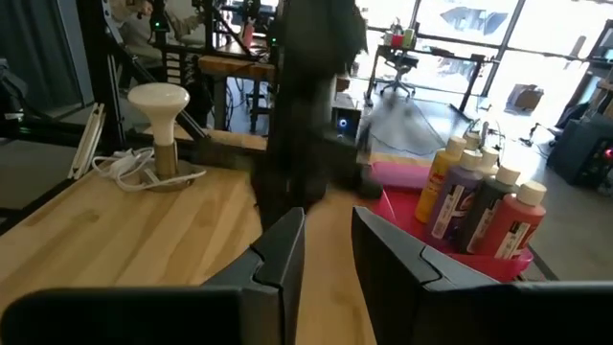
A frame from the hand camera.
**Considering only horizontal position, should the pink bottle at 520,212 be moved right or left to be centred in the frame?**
left

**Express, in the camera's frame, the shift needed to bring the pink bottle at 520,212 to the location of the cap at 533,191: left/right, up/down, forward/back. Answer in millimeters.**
11 mm right / 27 mm up / 6 mm back

